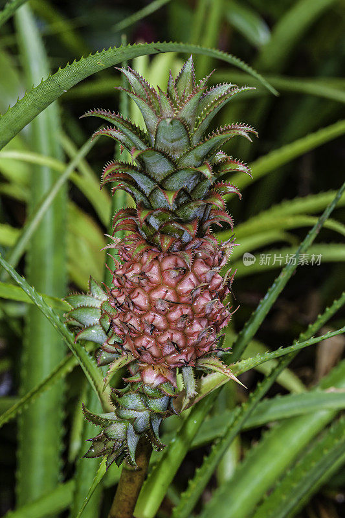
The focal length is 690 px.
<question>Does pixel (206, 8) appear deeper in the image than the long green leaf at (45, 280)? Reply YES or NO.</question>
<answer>YES.</answer>
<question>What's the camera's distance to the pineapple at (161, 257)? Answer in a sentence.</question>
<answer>The depth of the pineapple at (161, 257) is 411 mm.</answer>
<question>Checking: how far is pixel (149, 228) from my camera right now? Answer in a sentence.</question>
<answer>The distance from the camera to pixel (149, 228) comes out to 417 mm.</answer>
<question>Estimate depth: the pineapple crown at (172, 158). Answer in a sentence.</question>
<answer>The distance from the camera to the pineapple crown at (172, 158) is 404 mm.</answer>
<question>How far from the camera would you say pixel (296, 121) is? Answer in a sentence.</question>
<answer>Measured from the camera, pixel (296, 121) is 943 mm away.</answer>
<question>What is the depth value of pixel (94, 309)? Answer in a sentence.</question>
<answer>The camera depth at pixel (94, 309) is 447 mm.</answer>
